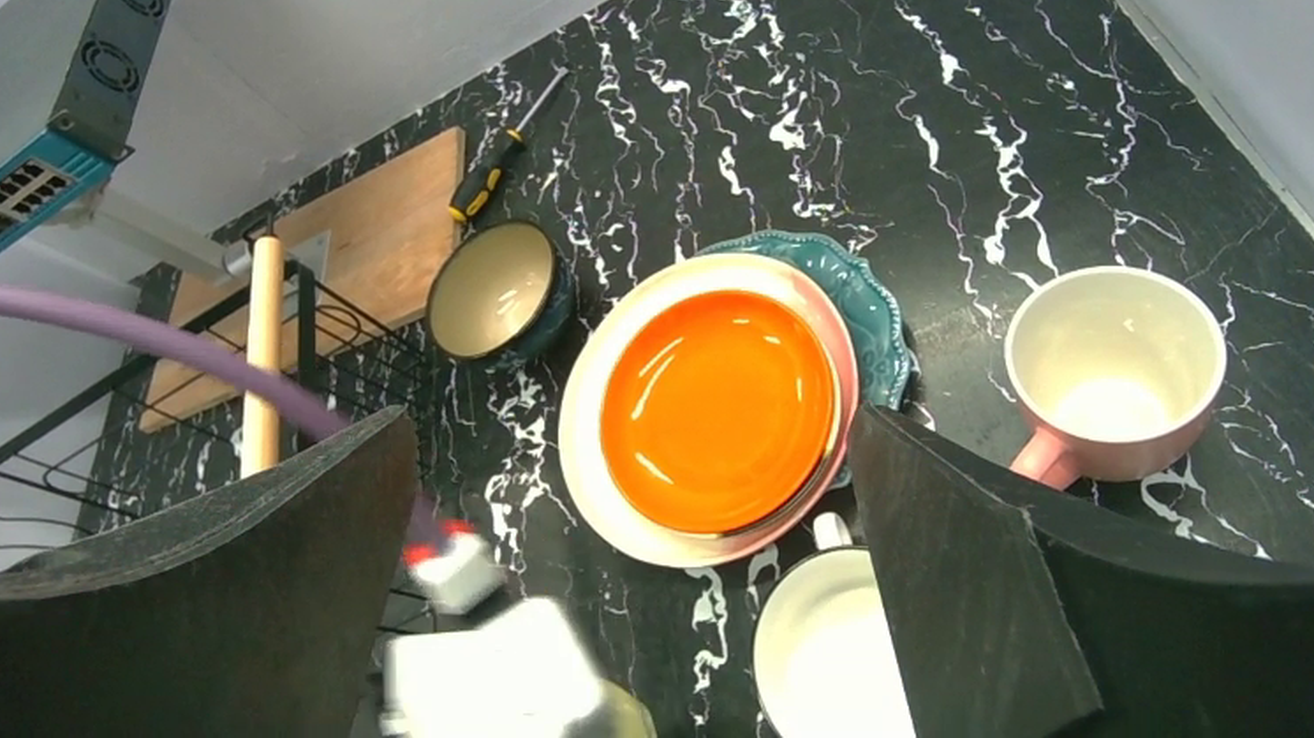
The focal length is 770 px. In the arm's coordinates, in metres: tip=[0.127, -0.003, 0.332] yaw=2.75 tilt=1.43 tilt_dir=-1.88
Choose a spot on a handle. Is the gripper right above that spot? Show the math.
Handle: at (1050, 460)
Where the gripper would land: (931, 636)
Gap right in the picture ≈ 0.077 m
Gap up in the picture ≈ 0.057 m
Picture right, in the arm's axes = (cos(yaw), sin(yaw)) = (cos(2.75), sin(2.75)) = (-0.924, 0.382)
Picture up, in the arm's axes = (-sin(yaw), cos(yaw)) = (-0.382, -0.924)
Move = gap right × picture right + gap up × picture up = 0.077 × (-0.924, 0.382) + 0.057 × (-0.382, -0.924) = (-0.093, -0.023) m
New position = tip + move = (0.127, -0.003) + (-0.093, -0.023) = (0.034, -0.026) m
Length of the move = √((-0.093)² + (-0.023)²) = 0.096 m
Lined up (within 0.02 m)? 0.096 ≥ 0.02, so no
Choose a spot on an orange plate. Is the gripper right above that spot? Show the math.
Orange plate: at (717, 407)
Where the gripper would land: (931, 636)
Gap right in the picture ≈ -0.093 m
Gap up in the picture ≈ 0.134 m
Picture right, in the arm's axes = (cos(yaw), sin(yaw)) = (cos(2.75), sin(2.75)) = (-0.924, 0.382)
Picture up, in the arm's axes = (-sin(yaw), cos(yaw)) = (-0.382, -0.924)
Move = gap right × picture right + gap up × picture up = -0.093 × (-0.924, 0.382) + 0.134 × (-0.382, -0.924) = (0.035, -0.159) m
New position = tip + move = (0.127, -0.003) + (0.035, -0.159) = (0.162, -0.162) m
Length of the move = √(0.035² + (-0.159)²) = 0.163 m
Lined up (within 0.02 m)? 0.163 ≥ 0.02, so no
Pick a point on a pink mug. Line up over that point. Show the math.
Pink mug: at (1117, 358)
Where the gripper would land: (931, 636)
Gap right in the picture ≈ 0.121 m
Gap up in the picture ≈ 0.118 m
Picture right, in the arm's axes = (cos(yaw), sin(yaw)) = (cos(2.75), sin(2.75)) = (-0.924, 0.382)
Picture up, in the arm's axes = (-sin(yaw), cos(yaw)) = (-0.382, -0.924)
Move = gap right × picture right + gap up × picture up = 0.121 × (-0.924, 0.382) + 0.118 × (-0.382, -0.924) = (-0.157, -0.063) m
New position = tip + move = (0.127, -0.003) + (-0.157, -0.063) = (-0.030, -0.066) m
Length of the move = √((-0.157)² + (-0.063)²) = 0.169 m
Lined up before moving (within 0.02 m)? 0.169 ≥ 0.02, so no
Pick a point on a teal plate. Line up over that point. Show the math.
Teal plate: at (811, 252)
Where the gripper would land: (931, 636)
Gap right in the picture ≈ -0.028 m
Gap up in the picture ≈ 0.243 m
Picture right, in the arm's axes = (cos(yaw), sin(yaw)) = (cos(2.75), sin(2.75)) = (-0.924, 0.382)
Picture up, in the arm's axes = (-sin(yaw), cos(yaw)) = (-0.382, -0.924)
Move = gap right × picture right + gap up × picture up = -0.028 × (-0.924, 0.382) + 0.243 × (-0.382, -0.924) = (-0.067, -0.235) m
New position = tip + move = (0.127, -0.003) + (-0.067, -0.235) = (0.060, -0.238) m
Length of the move = √((-0.067)² + (-0.235)²) = 0.244 m
Lined up before moving (within 0.02 m)? 0.244 ≥ 0.02, so no
